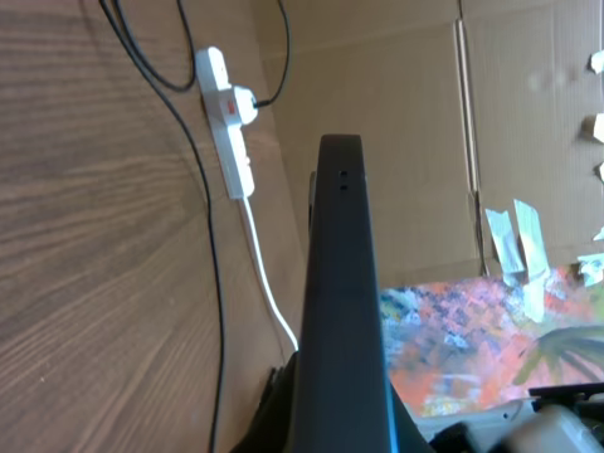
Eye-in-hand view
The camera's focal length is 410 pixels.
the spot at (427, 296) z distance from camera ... 103.1 cm
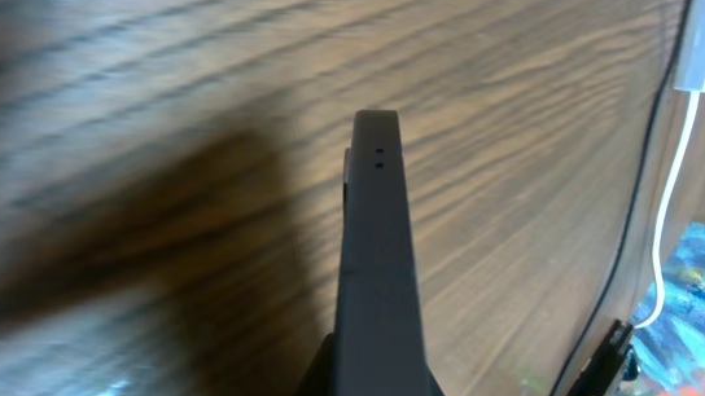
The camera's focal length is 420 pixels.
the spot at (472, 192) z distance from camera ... 17.8 cm
